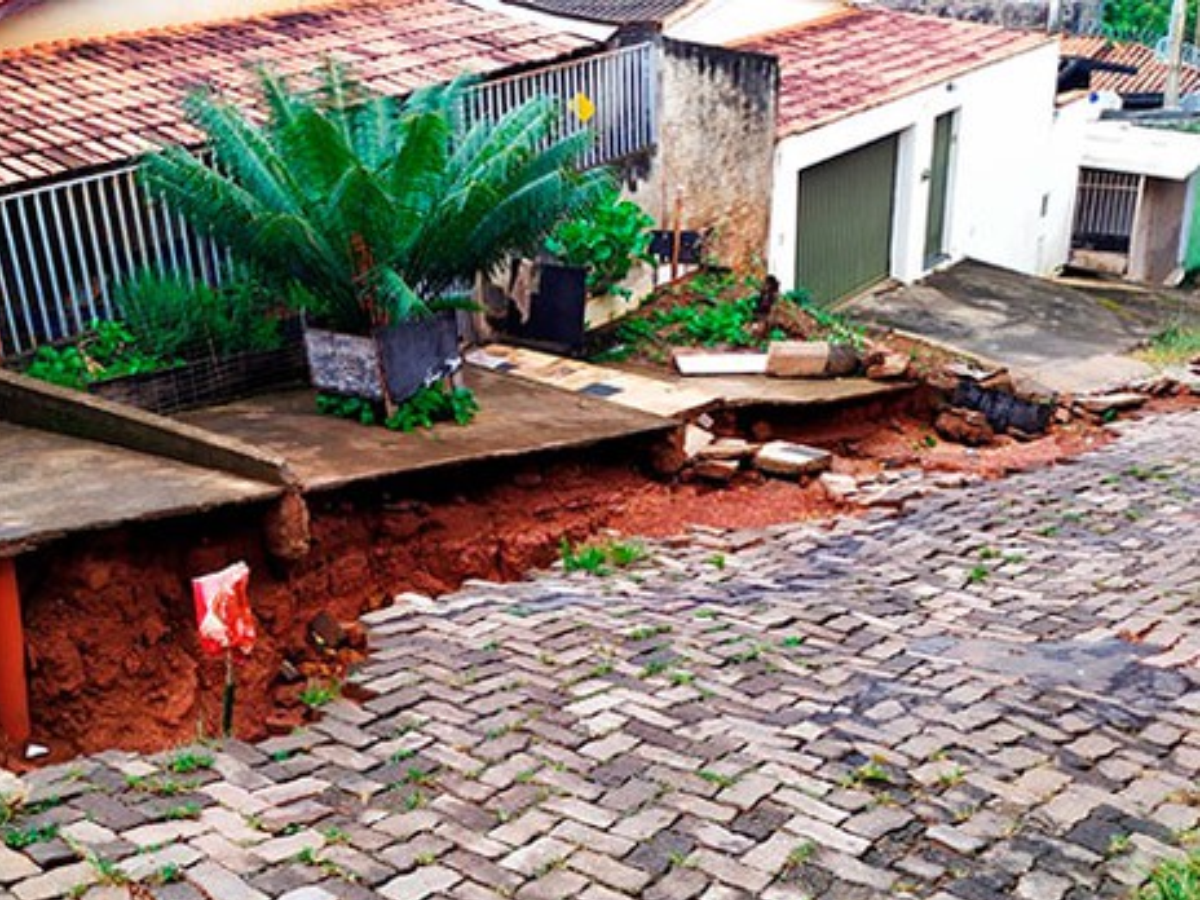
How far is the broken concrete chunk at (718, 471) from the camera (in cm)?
1093.8
